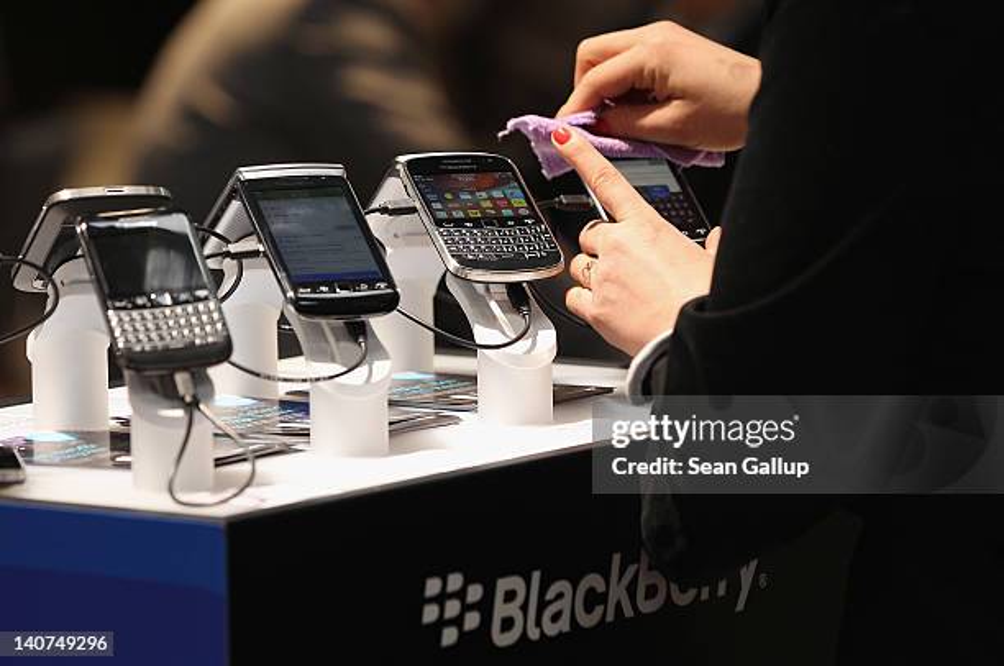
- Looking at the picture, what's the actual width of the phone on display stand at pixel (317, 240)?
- 7 centimetres
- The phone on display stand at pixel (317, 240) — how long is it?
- 11 centimetres
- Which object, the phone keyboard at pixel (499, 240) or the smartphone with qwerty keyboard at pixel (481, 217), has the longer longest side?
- the smartphone with qwerty keyboard
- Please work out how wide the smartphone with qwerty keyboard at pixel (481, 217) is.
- 7 centimetres
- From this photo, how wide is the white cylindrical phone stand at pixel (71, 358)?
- 5 centimetres
